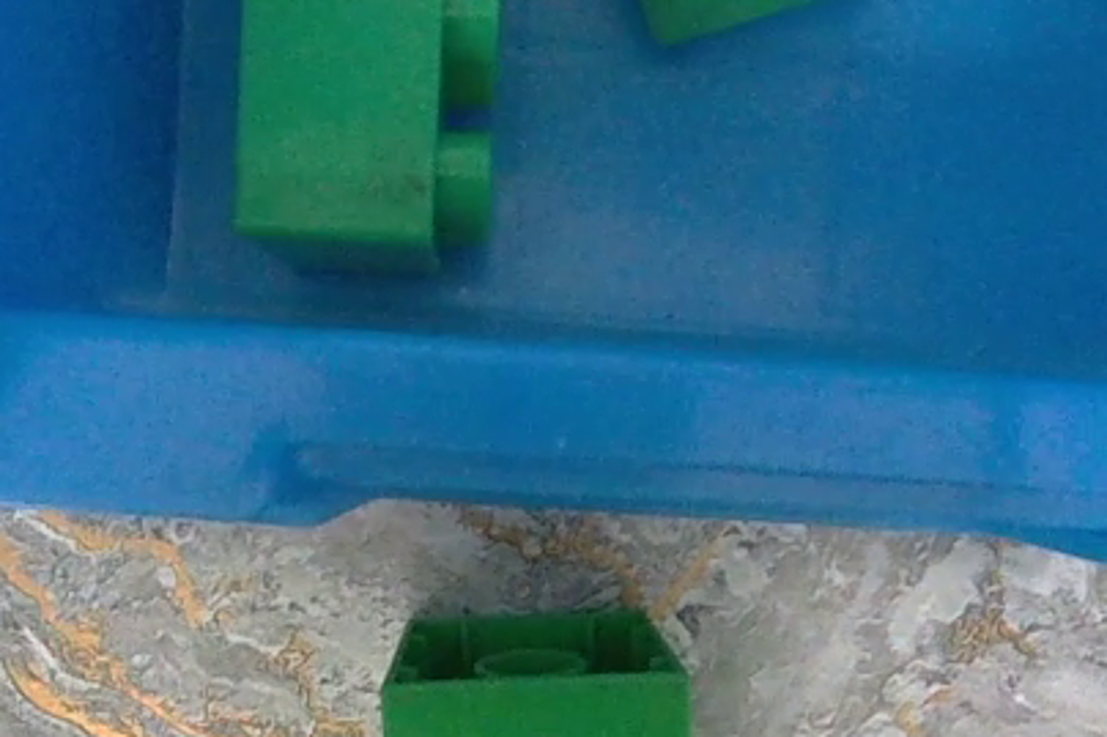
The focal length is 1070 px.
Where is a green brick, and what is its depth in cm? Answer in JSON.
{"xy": [371, 4], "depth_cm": 10.2}
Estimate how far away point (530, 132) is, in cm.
13.4
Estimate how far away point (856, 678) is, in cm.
14.1
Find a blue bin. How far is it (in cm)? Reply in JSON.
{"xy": [1004, 236], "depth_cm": 13.6}
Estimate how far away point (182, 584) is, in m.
0.139
